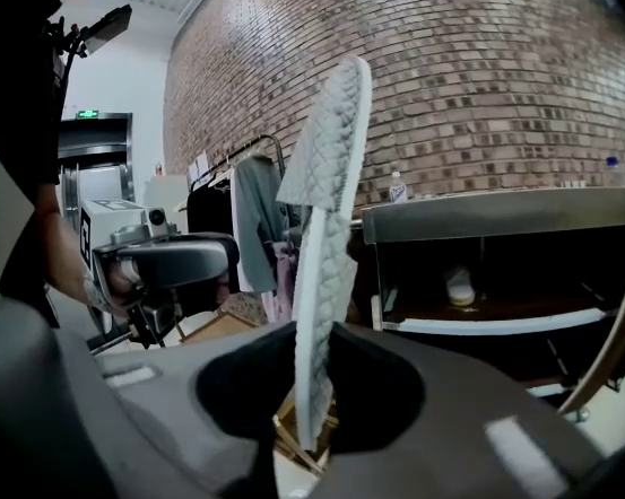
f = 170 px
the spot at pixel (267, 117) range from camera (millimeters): 932
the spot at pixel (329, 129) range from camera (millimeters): 97
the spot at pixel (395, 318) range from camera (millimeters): 433
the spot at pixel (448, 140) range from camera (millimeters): 529
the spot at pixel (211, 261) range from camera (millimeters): 111
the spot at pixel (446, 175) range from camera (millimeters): 579
